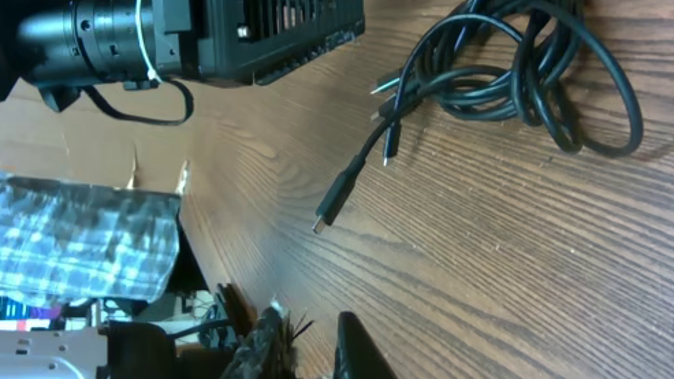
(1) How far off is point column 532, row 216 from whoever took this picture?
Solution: I'd estimate 0.234 metres.
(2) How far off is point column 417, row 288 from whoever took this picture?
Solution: I'd estimate 0.301 metres.
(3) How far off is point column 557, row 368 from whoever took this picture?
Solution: I'd estimate 0.216 metres.
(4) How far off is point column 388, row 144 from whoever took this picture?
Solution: I'd estimate 0.324 metres.
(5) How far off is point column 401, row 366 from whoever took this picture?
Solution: I'd estimate 0.307 metres.
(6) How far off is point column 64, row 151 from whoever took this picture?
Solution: I'd estimate 0.829 metres.
